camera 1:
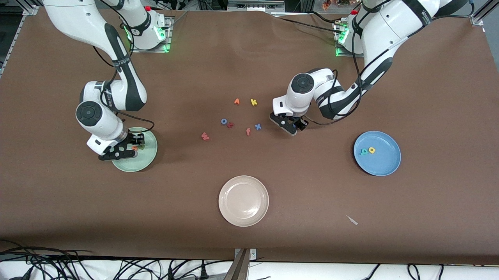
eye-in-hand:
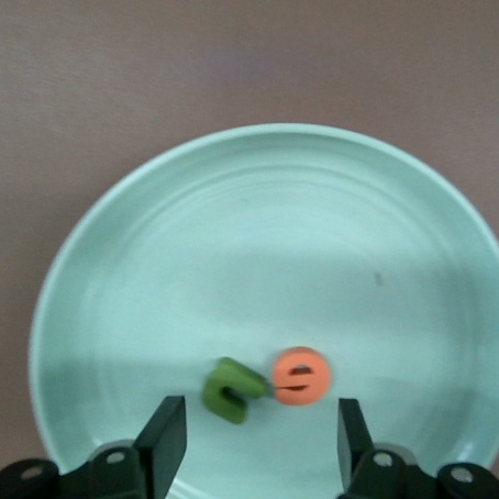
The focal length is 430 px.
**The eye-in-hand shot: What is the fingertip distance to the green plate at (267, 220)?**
0.080 m

